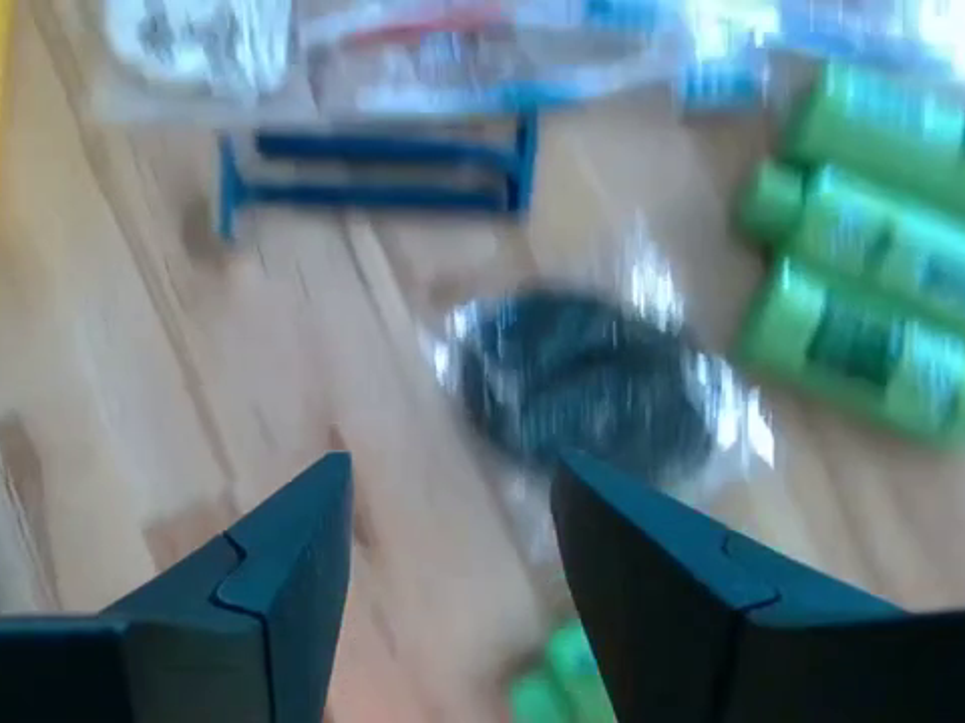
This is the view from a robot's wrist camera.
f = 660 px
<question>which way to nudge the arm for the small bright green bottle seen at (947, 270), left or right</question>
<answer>That's right.</answer>
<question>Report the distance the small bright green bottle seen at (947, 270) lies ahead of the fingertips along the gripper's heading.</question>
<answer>Around 11.7 centimetres forward.</answer>
